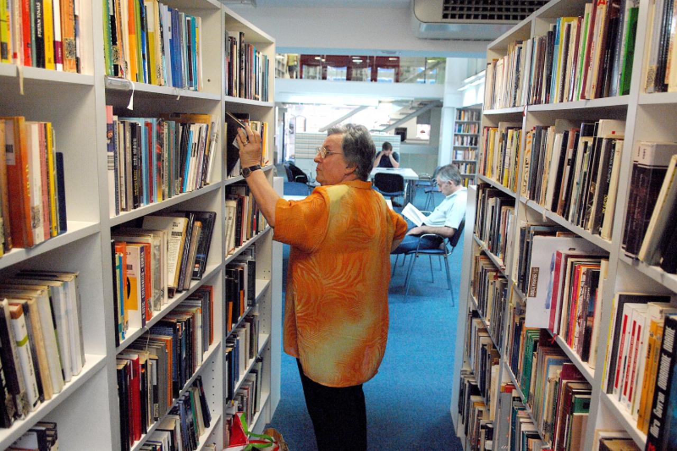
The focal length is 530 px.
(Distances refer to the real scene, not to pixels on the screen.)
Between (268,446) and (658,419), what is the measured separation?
171 centimetres

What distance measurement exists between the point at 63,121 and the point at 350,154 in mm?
1044

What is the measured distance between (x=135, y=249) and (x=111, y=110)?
0.37m

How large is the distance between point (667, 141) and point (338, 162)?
1.11 m

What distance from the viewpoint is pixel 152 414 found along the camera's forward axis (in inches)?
60.4

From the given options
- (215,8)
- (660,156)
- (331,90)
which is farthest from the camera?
(331,90)

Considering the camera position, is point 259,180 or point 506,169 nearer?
point 259,180

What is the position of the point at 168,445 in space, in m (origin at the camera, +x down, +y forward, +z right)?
(0.70, 1.71, -0.54)

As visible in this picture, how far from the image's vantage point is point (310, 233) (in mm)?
1817

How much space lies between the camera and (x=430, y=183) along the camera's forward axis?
39.9ft

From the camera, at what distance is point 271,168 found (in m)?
2.74

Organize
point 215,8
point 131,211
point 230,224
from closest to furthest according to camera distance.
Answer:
point 131,211, point 215,8, point 230,224

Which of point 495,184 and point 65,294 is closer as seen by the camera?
point 65,294

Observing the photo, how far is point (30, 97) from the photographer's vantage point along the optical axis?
3.71ft

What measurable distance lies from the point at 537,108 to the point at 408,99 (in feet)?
36.7

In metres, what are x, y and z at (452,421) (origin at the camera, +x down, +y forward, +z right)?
(1.12, 3.04, 0.65)

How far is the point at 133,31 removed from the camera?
53.0 inches

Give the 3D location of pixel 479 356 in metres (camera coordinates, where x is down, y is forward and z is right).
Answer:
(0.63, 2.57, 0.68)

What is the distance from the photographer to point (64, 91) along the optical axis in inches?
44.0

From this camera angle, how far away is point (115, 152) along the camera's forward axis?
4.11 ft

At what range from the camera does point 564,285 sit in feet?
4.84

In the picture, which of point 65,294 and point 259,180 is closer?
point 65,294

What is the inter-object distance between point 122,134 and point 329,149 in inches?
33.6
